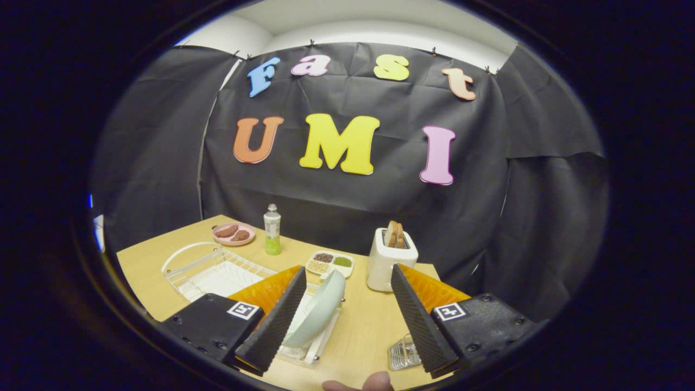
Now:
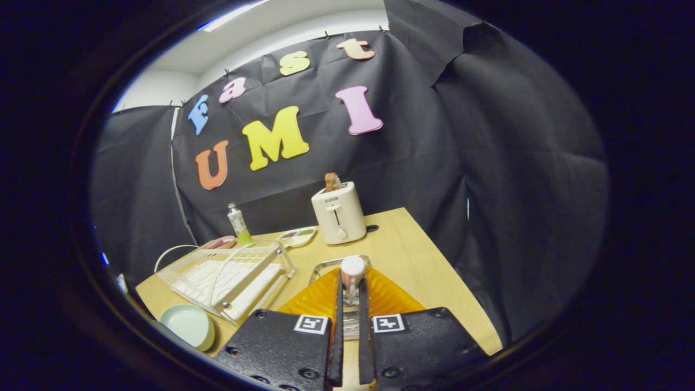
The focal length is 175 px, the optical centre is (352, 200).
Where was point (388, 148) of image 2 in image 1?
[443, 204]
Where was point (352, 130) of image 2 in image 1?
[423, 176]
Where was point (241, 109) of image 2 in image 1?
[313, 92]
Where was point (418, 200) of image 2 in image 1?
[443, 256]
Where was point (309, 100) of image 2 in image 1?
[393, 119]
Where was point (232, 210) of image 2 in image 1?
[272, 214]
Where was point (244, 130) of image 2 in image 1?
[309, 118]
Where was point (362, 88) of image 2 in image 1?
[451, 134]
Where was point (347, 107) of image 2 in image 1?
[428, 148]
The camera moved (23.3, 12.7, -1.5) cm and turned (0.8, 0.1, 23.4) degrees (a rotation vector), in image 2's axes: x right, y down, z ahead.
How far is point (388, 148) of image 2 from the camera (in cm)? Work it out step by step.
Same point in image 1: (443, 204)
Lens distortion: too large to triangulate
Estimated depth ≈ 74.1 cm
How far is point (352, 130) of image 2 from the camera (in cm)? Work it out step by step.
Same point in image 1: (423, 176)
Lens distortion: too large to triangulate
Estimated depth ≈ 73.8 cm
